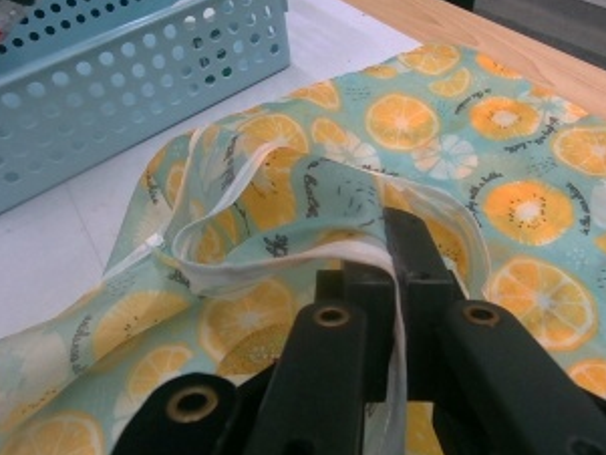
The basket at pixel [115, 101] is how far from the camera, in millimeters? 304 millimeters
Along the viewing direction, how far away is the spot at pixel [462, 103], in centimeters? 30.4 centimeters
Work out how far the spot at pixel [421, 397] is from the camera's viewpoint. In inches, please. 3.2 inches
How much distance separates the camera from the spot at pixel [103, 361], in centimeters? 23.2 centimeters
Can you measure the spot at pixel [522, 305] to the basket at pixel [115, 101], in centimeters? 28.2 centimeters
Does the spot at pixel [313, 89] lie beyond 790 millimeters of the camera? no
